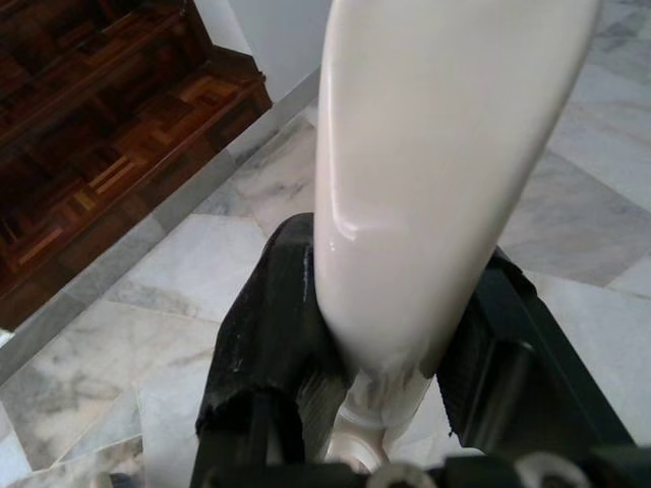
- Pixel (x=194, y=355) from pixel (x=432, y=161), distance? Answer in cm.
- About 89.9cm
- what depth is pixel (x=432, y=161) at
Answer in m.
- About 0.072m
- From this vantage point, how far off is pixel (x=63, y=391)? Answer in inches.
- About 36.0in
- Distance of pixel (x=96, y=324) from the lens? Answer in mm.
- About 1002mm
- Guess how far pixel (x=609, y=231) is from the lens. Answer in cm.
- About 82.8cm
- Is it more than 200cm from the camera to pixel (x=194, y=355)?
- No
